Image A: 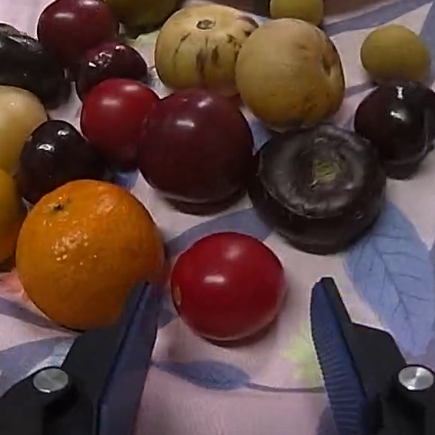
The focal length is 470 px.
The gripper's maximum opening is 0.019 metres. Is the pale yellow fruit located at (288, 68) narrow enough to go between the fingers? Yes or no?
no
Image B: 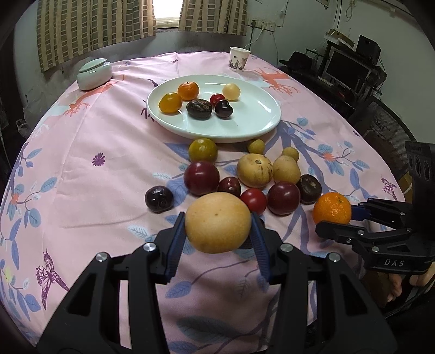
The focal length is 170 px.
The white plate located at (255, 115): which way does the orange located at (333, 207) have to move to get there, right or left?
left
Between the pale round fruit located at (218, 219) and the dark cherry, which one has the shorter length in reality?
the dark cherry
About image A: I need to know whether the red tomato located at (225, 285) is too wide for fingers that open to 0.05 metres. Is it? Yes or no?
no
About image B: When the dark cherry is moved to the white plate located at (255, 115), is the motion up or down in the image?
up
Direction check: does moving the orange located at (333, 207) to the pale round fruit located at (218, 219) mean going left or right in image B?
left
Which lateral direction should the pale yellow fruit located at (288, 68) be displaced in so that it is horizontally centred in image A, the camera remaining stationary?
left
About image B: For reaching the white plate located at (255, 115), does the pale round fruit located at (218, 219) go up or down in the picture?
up
